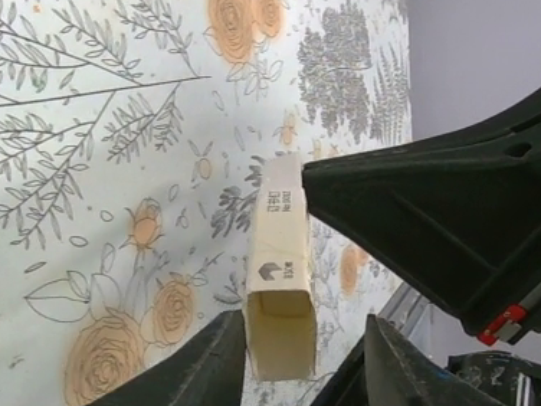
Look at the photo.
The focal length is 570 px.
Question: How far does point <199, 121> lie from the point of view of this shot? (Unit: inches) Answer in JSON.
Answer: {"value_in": 9.9}

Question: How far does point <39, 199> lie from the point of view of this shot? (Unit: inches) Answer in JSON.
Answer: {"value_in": 6.9}

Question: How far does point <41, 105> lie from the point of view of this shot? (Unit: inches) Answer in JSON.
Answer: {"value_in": 7.0}

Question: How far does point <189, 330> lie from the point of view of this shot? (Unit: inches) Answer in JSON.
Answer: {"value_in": 9.5}

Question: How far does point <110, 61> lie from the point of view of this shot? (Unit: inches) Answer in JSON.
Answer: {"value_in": 8.0}

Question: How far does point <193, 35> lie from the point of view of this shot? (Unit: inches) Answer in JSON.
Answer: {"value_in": 9.8}

